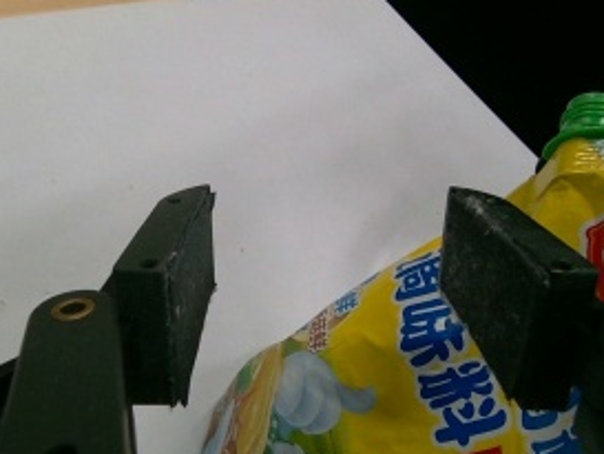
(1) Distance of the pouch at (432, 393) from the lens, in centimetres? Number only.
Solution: 13.7
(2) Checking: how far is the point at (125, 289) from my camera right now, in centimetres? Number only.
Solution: 7.3
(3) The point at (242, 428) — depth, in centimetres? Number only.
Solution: 17.4
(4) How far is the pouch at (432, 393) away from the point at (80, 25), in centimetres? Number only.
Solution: 30.4
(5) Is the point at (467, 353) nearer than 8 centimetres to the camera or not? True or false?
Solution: false
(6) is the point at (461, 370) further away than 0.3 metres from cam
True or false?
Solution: false
